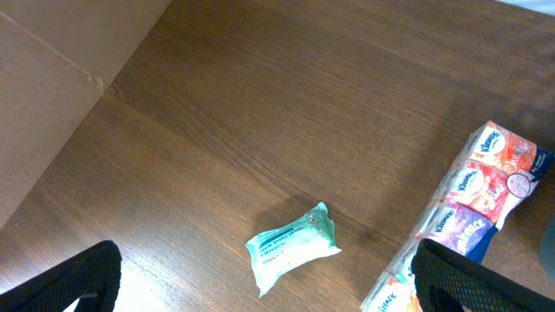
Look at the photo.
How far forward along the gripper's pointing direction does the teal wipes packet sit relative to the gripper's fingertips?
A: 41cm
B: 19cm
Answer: B
